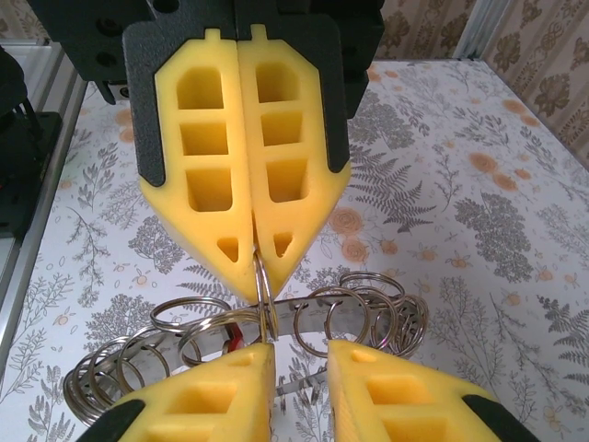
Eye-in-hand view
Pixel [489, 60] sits 73 centimetres from the camera.
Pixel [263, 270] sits 9 centimetres from the camera.
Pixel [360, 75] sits 14 centimetres from the camera.
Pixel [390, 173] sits 47 centimetres from the camera.
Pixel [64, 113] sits 49 centimetres from the camera.
